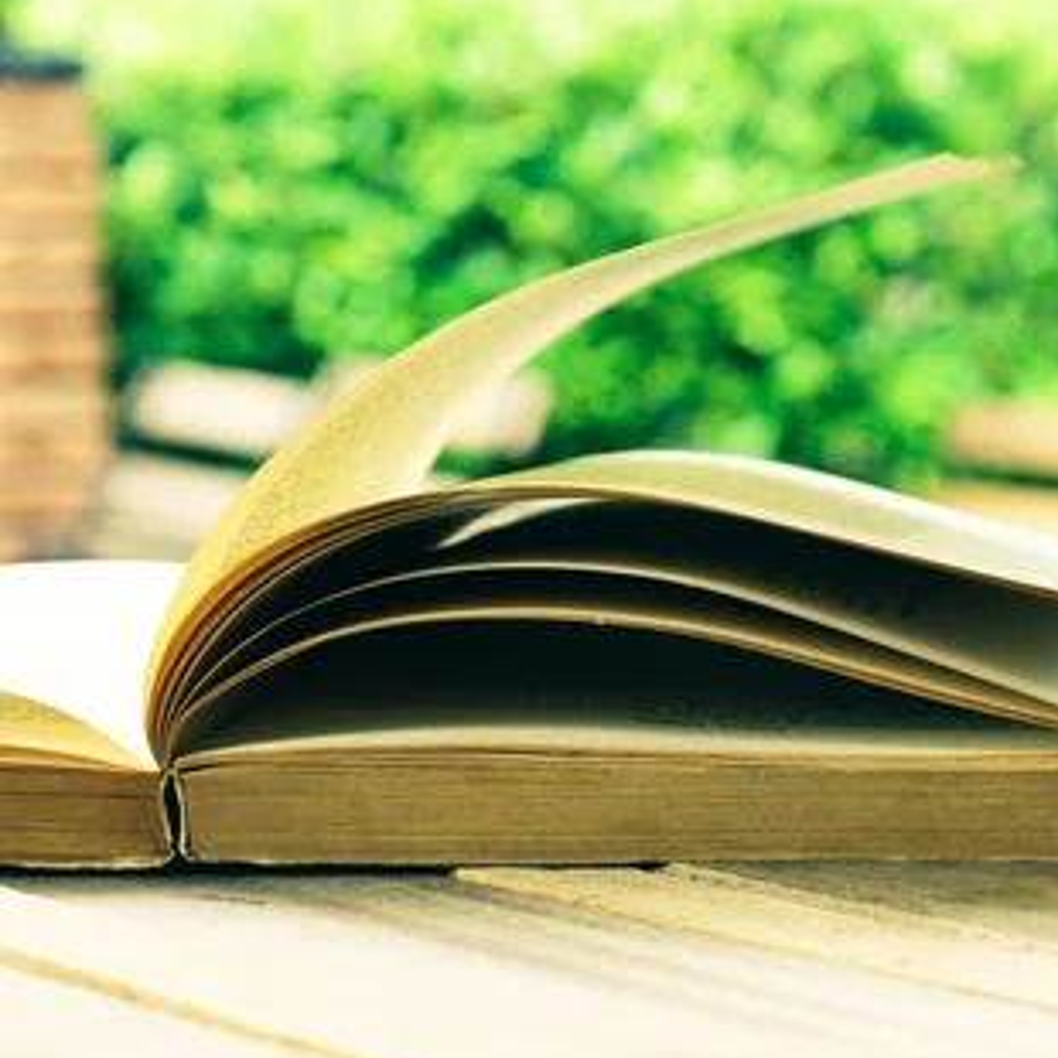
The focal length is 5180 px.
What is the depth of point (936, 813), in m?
0.62
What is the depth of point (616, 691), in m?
0.64
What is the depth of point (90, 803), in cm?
62.0
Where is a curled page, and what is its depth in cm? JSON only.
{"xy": [472, 366], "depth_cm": 63.2}
